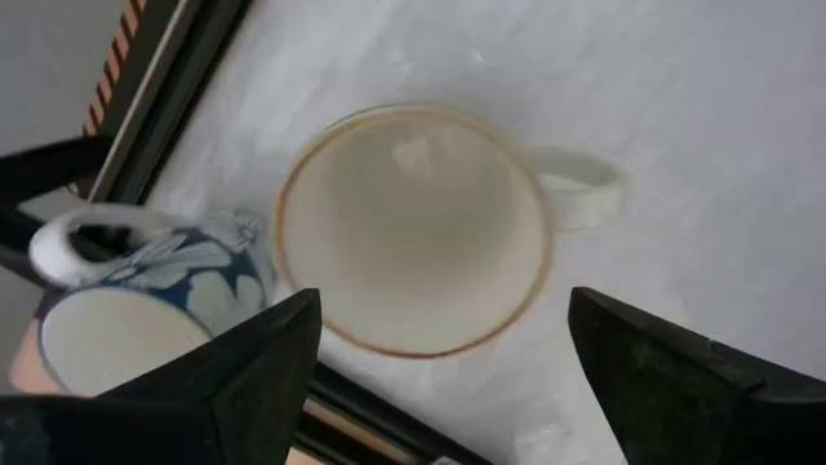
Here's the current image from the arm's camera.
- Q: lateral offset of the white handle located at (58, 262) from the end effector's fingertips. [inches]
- left 6.1 in
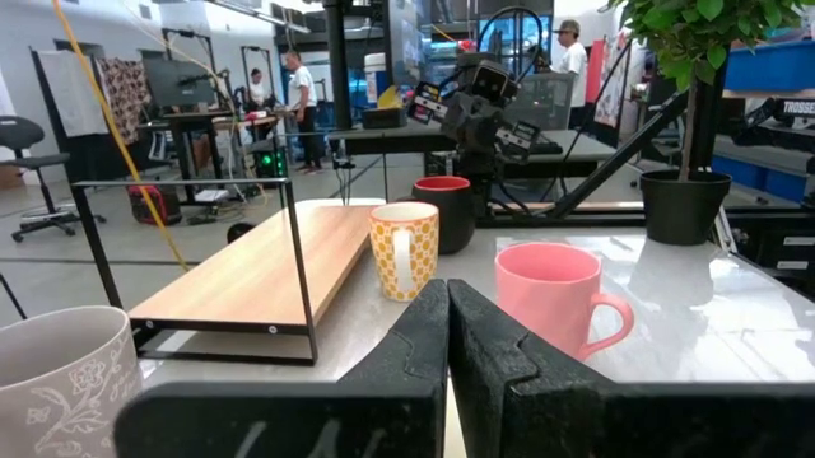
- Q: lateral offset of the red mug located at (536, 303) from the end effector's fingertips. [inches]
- right 3.6 in
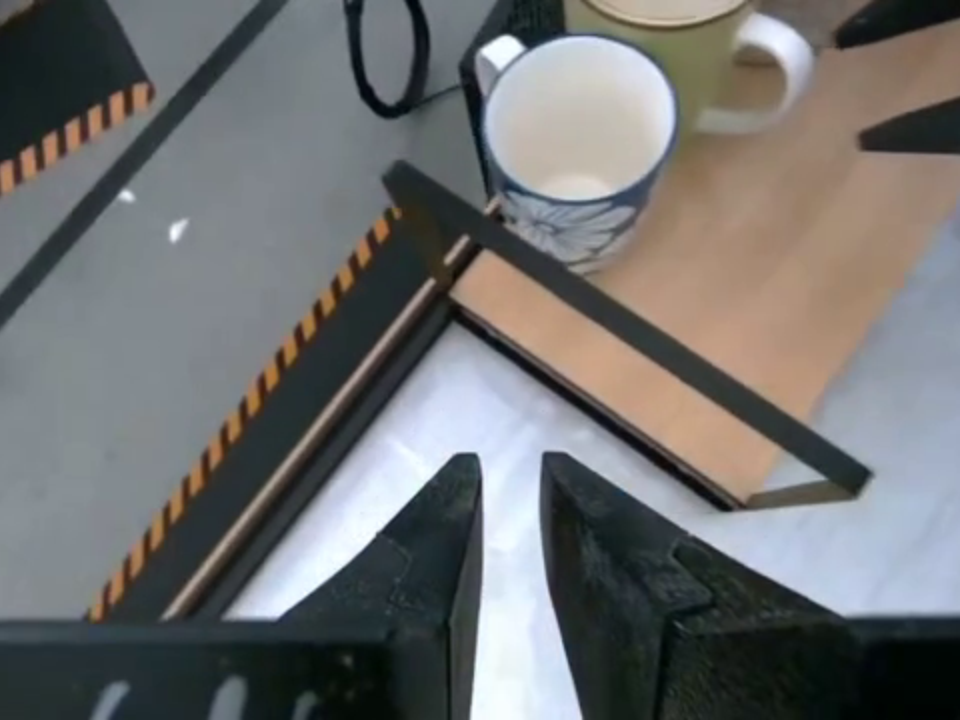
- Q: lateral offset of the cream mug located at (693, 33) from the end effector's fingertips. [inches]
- right 3.4 in
